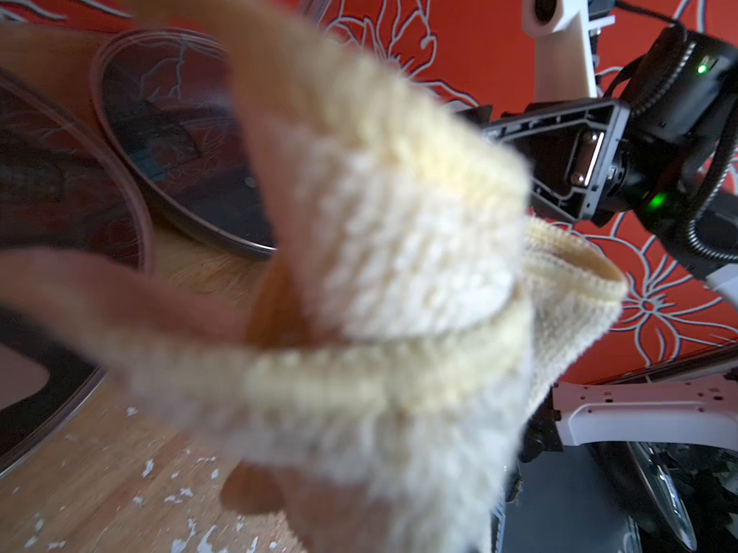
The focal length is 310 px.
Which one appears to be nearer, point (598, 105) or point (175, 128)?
point (598, 105)

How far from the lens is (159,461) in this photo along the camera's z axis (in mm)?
277

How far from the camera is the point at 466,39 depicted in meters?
0.542

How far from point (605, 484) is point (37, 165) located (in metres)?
1.060

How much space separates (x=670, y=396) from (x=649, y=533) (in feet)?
1.870

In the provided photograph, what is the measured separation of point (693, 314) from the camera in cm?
52.9

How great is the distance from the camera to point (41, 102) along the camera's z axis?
0.257 m

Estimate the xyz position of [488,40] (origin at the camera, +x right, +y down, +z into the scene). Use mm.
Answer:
(215, -398, 524)

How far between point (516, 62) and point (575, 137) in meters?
0.463

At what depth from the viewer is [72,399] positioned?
0.657 ft

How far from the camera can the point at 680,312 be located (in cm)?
53.8

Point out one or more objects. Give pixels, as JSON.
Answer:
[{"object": "yellow cloth", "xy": [385, 239]}]

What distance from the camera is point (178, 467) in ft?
0.924

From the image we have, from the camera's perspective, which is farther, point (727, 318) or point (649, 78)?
point (727, 318)

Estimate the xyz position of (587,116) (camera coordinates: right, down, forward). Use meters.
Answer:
(0.128, -0.088, 0.166)

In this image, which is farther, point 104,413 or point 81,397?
point 104,413

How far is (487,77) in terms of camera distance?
54.9 cm

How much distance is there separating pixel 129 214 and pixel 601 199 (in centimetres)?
35.4
